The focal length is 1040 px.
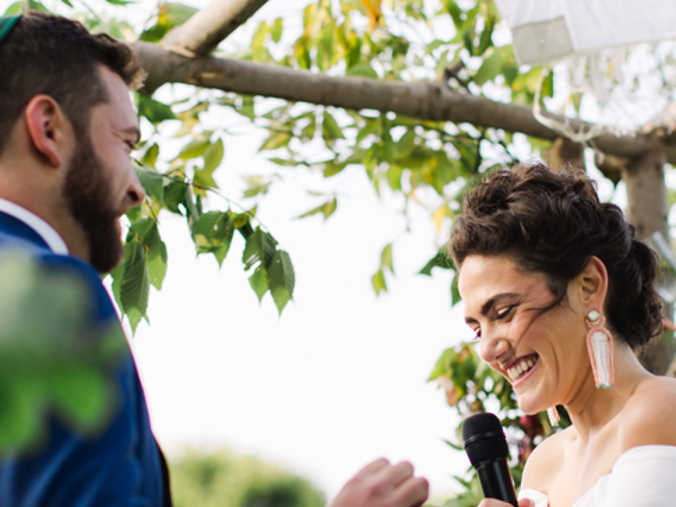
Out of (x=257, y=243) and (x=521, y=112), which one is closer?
(x=257, y=243)

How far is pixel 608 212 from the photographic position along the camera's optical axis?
2.45 meters

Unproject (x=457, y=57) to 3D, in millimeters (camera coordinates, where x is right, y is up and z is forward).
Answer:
(466, 757, 4075)

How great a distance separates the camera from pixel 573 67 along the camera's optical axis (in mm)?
3782

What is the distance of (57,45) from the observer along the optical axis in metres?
1.64

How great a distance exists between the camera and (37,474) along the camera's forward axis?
1.13 m

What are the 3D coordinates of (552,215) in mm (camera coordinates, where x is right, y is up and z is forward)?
(483, 85, 2334)

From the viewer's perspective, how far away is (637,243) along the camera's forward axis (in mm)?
2514

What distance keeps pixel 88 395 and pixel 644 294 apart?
2.05 meters

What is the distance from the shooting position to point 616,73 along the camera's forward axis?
3816mm

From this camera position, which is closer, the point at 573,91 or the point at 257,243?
the point at 257,243

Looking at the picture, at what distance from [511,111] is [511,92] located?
657 millimetres

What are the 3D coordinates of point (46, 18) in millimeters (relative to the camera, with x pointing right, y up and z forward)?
(-455, 366, 1681)

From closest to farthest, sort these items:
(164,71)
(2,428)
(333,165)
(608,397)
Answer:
(2,428), (608,397), (164,71), (333,165)

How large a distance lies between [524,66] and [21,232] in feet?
7.95

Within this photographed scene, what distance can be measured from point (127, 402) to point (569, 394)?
130 centimetres

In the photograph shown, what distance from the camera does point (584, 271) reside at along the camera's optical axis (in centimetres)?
235

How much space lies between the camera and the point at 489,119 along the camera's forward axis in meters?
3.95

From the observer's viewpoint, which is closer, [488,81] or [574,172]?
[574,172]

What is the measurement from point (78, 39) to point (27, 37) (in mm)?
83

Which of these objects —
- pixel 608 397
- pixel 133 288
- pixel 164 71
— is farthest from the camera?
pixel 164 71

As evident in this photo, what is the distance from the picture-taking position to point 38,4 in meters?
3.26

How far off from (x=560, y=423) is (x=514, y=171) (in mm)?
1097
